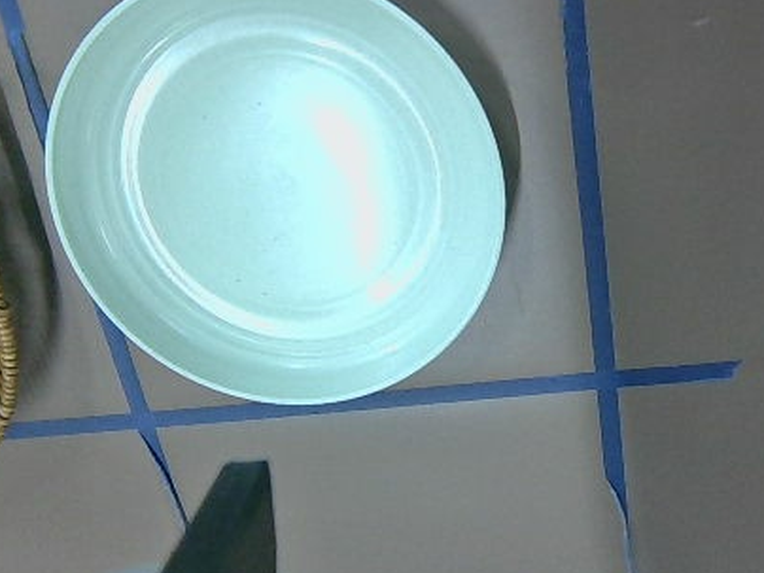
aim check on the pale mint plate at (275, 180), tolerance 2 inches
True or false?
false
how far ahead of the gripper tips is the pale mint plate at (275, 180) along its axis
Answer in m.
~0.240 meters
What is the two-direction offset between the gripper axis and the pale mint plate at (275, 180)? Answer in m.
0.104 meters to the left; 0.027 meters up
